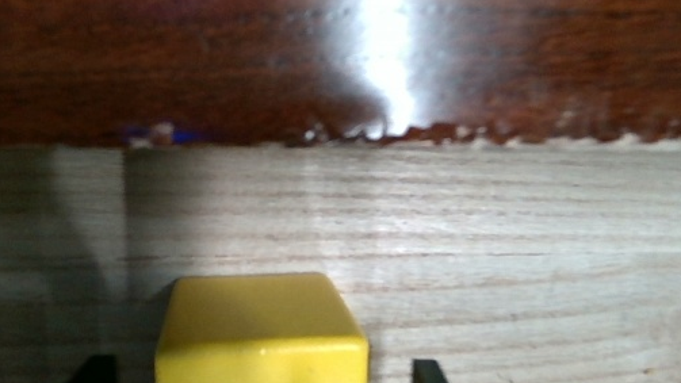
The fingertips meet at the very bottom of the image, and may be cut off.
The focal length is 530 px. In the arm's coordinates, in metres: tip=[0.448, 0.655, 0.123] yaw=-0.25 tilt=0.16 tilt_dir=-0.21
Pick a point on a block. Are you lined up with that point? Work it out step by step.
Block: at (263, 356)
Spot straight below the gripper: (269, 374)
Error right in the picture ≈ -0.005 m
Error up in the picture ≈ 0.024 m
Picture right, in the arm's axes = (cos(yaw), sin(yaw)) = (cos(-0.25), sin(-0.25)) = (0.969, -0.247)
Picture up, in the arm's axes = (-sin(yaw), cos(yaw)) = (0.247, 0.969)
Move = error right * picture right + error up * picture up = -0.005 * (0.969, -0.247) + 0.024 * (0.247, 0.969) = (0.001, 0.024) m
Goal = tip + move = (0.448, 0.655) + (0.001, 0.024) = (0.449, 0.679) m
Length of the move = sqrt(0.001^2 + 0.024^2) = 0.024 m
Lined up (within 0.02 m)? 0.024 >= 0.02, so no
